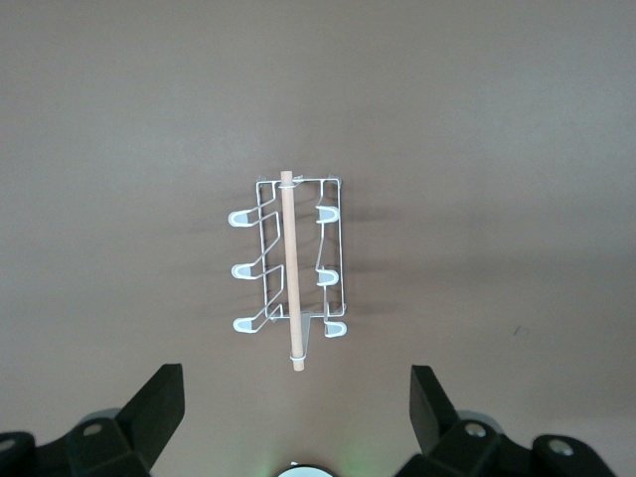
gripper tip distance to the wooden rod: 31 cm
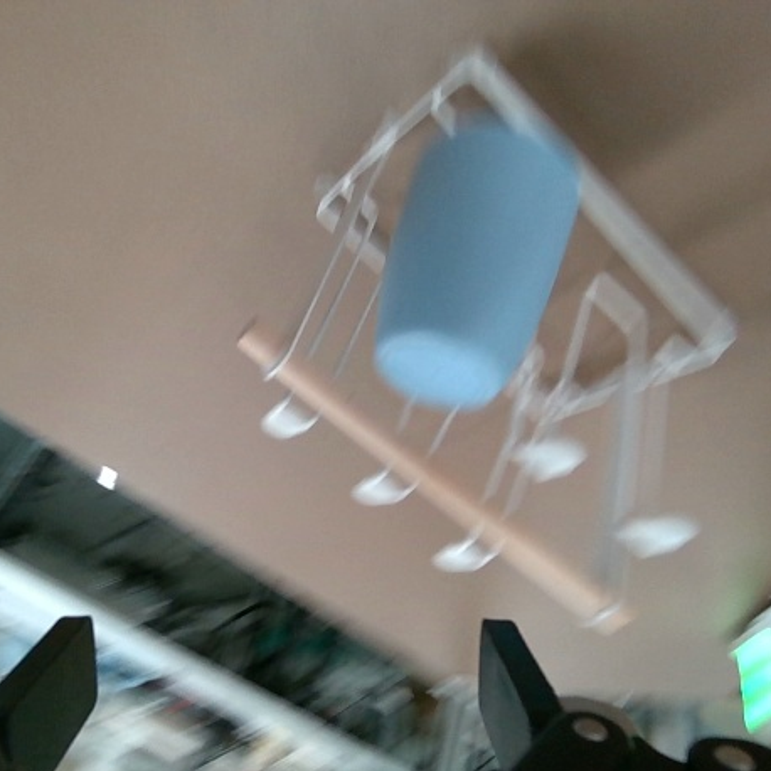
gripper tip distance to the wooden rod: 22 cm
